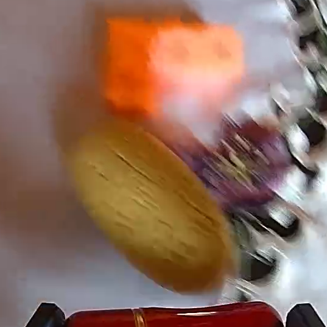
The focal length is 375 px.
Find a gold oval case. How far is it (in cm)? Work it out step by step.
Pixel: (149, 208)
Endpoints: (86, 134), (221, 285)
Apparent size = √((221 - 86)² + (285 - 134)²) = 203 px
Actual size ≈ 8.1 cm
Depth = focal length × actual size / apparent size = 375 × 8.1 / 203 = 15.0 cm
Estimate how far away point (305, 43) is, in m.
0.199
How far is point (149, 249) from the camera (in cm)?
13.6
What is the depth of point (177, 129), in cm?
17.3
